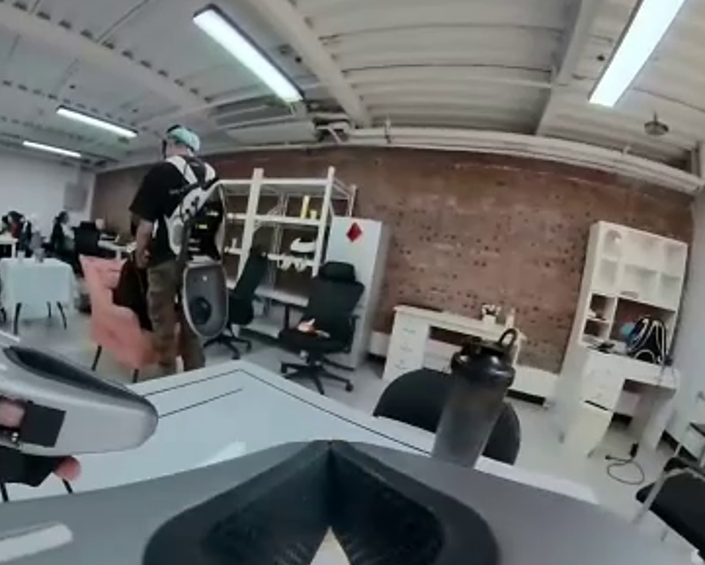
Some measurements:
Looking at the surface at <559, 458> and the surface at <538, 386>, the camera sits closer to the surface at <559, 458>.
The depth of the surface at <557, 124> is 8.0 ft.
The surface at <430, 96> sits 8.6 ft from the camera.
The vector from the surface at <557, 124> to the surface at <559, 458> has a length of 9.7 ft.
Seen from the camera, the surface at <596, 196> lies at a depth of 8.1 ft.
